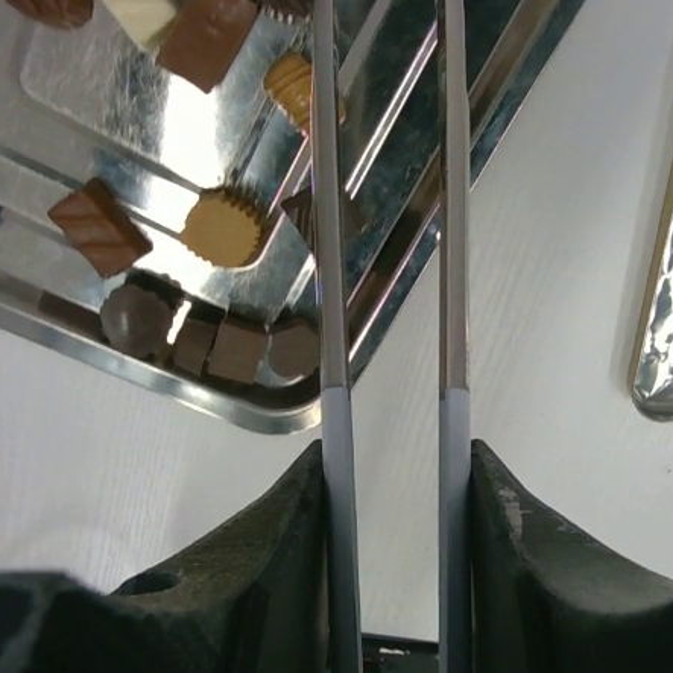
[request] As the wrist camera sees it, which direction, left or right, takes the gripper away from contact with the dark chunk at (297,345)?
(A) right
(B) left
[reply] A
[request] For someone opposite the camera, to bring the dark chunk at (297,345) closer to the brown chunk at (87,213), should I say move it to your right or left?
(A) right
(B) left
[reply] A
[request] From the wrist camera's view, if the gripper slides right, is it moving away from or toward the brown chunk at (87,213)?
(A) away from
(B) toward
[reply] A
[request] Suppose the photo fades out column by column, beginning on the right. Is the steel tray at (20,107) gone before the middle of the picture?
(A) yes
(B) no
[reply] B
